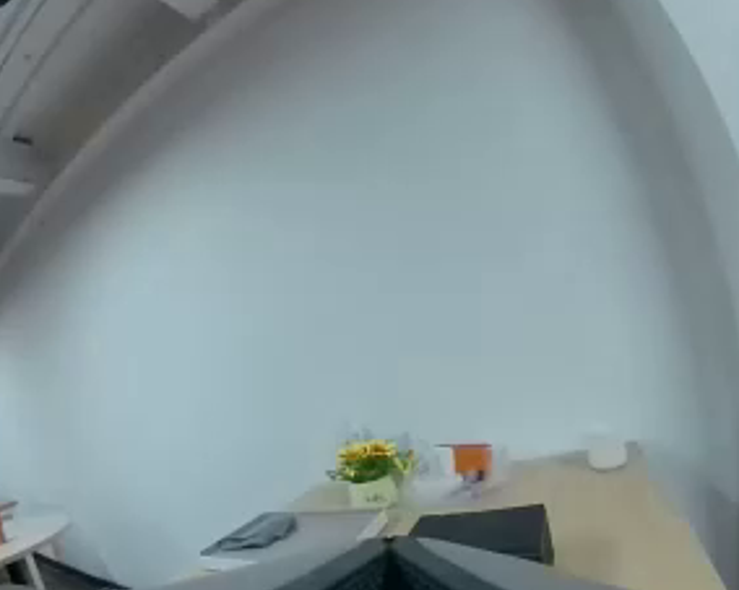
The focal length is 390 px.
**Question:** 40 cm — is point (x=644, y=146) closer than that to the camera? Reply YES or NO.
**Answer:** NO

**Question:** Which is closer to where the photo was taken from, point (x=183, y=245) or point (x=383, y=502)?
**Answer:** point (x=383, y=502)

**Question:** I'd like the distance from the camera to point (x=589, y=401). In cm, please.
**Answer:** 95.3

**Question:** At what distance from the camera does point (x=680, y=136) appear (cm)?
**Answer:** 84.0

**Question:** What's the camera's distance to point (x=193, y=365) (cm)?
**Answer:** 138.0

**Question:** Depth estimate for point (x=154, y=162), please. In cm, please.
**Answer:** 140.3

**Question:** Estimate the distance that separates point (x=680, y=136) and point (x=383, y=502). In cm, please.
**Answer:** 124.8

